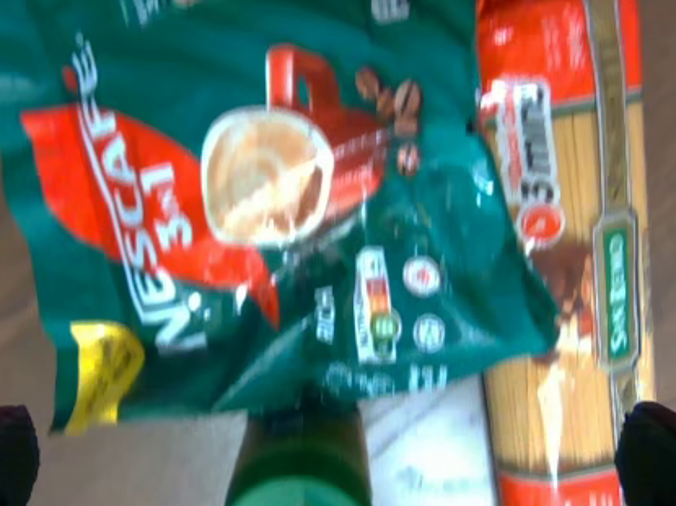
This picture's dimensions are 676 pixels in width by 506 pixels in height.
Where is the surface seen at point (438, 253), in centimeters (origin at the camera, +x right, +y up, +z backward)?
(4.0, 0.0, -20.8)

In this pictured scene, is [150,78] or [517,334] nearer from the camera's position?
[150,78]

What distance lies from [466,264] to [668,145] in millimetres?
136

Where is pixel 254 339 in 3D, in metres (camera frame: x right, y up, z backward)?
(-0.034, -0.035, -0.216)

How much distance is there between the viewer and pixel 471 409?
29.2 cm

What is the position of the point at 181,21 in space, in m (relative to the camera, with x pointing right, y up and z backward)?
(-0.057, 0.084, -0.192)

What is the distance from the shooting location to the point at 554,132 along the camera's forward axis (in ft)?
0.77

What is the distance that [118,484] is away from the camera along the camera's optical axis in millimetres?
302

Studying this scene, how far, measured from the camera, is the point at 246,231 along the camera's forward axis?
20.4cm

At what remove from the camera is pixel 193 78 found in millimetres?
194

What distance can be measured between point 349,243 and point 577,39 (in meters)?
0.13

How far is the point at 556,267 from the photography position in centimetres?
24.5

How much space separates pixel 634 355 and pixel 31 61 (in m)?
0.29

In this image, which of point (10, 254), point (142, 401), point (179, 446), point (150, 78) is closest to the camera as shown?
point (150, 78)

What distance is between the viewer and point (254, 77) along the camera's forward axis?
19.3 cm

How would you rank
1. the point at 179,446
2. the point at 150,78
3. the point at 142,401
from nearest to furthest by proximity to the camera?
1. the point at 150,78
2. the point at 142,401
3. the point at 179,446

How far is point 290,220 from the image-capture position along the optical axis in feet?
0.67

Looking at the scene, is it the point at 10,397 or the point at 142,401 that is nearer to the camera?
the point at 142,401

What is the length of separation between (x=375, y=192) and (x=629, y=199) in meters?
0.13

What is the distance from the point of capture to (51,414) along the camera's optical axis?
29.2 cm

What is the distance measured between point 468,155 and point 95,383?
0.18m

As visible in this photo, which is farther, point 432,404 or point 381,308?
point 432,404

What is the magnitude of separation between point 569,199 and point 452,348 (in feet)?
0.30
